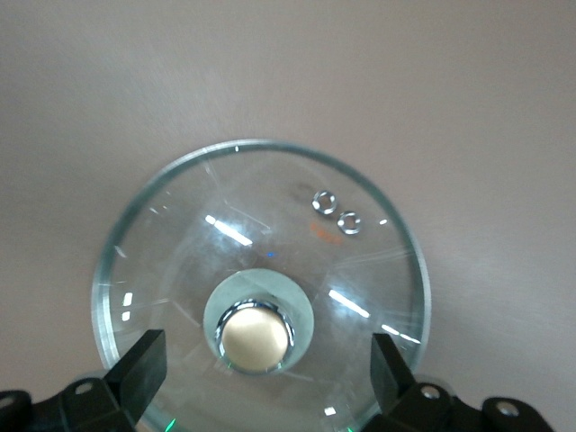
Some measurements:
The Euclidean distance from the surface at column 154, row 166 to the surface at column 38, row 163 measures 8.4 centimetres.
The depth of the surface at column 154, row 166 is 25.1 centimetres.
The image puts the surface at column 38, row 163 at a depth of 24.9 centimetres.
The image puts the surface at column 354, row 31 at a depth of 24.5 centimetres.
